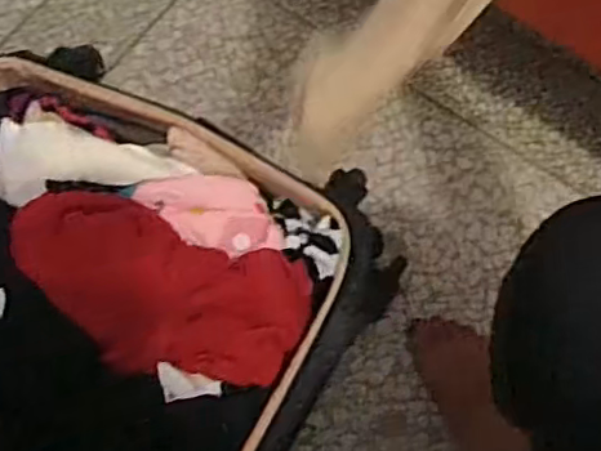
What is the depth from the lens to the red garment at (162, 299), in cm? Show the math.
Edges: (11, 238), (303, 337)
Actual size across the view ~ 27.8 cm
Size in the image = sqrt((303 - 11)**2 + (337 - 238)**2) = 308 px
Focal length ~ 790 px
Depth = focal length * actual size / size in the image = 790 * 27.8 / 308 = 71.3 cm
